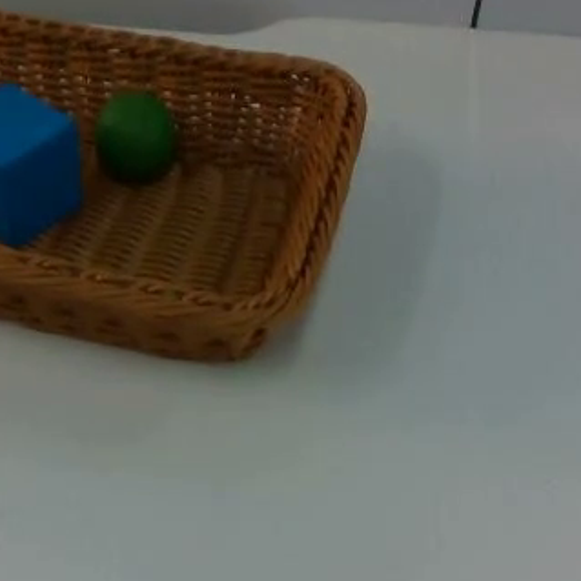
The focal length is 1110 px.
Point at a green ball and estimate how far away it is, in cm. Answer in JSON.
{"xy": [137, 135], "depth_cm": 57.7}
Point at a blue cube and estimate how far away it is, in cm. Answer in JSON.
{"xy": [8, 161], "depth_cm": 52.3}
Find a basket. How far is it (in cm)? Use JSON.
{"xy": [201, 321], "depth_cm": 47.1}
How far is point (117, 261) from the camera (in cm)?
56.2
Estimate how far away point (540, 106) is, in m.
0.675
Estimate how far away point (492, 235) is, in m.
0.595
